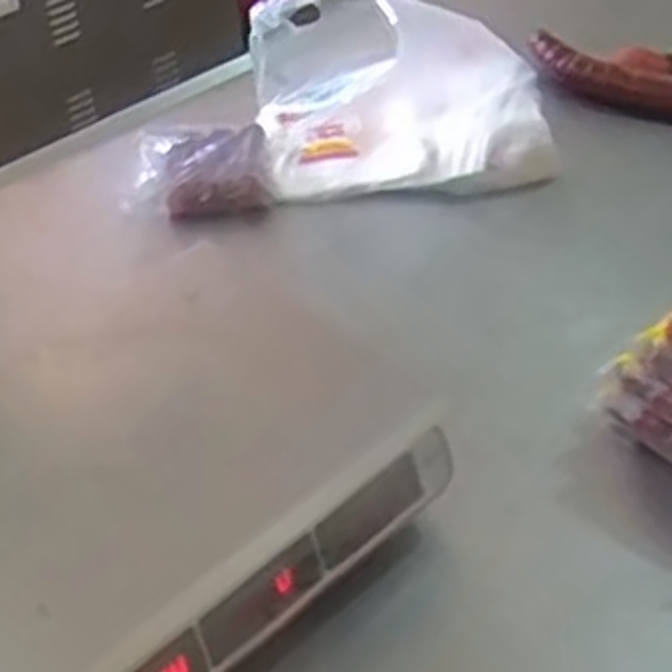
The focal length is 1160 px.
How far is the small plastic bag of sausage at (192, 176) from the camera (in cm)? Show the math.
Edge pixels: (129, 197), (272, 186)
Actual size: about 15.1 cm
Size in pixels = sqrt((272 - 129)^2 + (197 - 186)^2) = 143 px
Distance = focal length * actual size / size in pixels = 1160 * 15.1 / 143 = 122.5 cm
